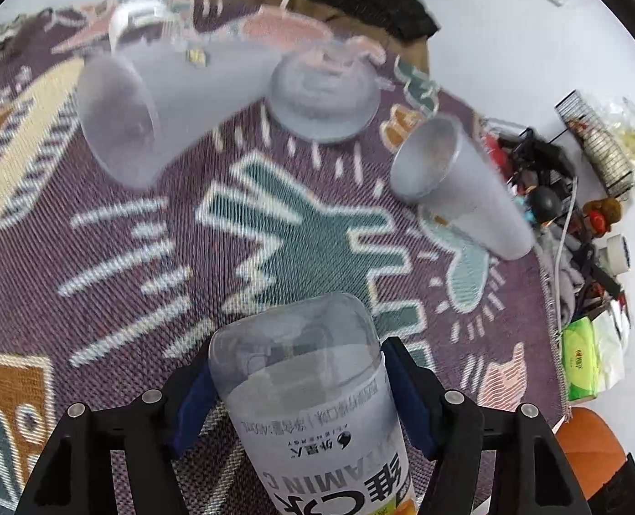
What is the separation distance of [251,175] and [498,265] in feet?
0.956

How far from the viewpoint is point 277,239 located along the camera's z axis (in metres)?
0.174

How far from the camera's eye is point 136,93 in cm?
9.1

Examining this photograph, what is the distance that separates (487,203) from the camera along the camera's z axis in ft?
0.721

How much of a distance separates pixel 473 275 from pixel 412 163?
127 mm

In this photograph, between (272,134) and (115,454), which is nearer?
(115,454)

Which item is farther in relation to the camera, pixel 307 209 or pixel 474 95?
pixel 474 95

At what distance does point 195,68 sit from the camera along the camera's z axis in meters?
0.114

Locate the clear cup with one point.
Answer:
[458,189]

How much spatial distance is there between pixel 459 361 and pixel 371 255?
11.8 cm

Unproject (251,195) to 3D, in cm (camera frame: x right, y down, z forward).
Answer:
(-4.3, -4.1, 17.9)

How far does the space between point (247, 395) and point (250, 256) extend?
93 millimetres

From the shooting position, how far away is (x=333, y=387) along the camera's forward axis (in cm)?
8.3

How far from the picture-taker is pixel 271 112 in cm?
20.7

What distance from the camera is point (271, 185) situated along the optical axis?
0.189 m

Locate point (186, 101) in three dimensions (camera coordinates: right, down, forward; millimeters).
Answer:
(-65, -80, 115)

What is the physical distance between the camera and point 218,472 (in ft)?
0.347

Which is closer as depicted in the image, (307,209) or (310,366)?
(310,366)
